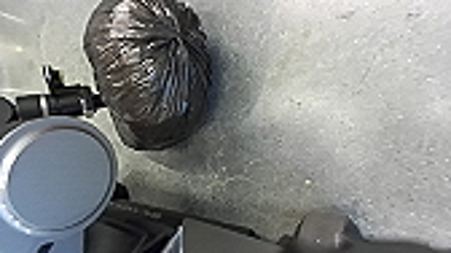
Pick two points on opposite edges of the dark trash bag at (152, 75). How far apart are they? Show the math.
True span ≈ 18.4 cm
Edge pixels: (95, 75), (208, 75)
Span in pixels = 208 − 95 = 113 px
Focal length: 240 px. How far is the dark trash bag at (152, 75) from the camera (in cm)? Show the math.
Depth = focal length × true span ÷ span in pixels = 240 × 18.4 ÷ 113 = 39.1 cm
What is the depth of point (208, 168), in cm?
52.4
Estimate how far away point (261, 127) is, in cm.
45.2
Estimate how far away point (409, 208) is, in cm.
33.1
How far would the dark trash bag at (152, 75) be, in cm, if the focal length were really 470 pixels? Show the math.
Depth = focal length × true span ÷ span in pixels = 470 × 18.4 ÷ 113 = 76.5 cm
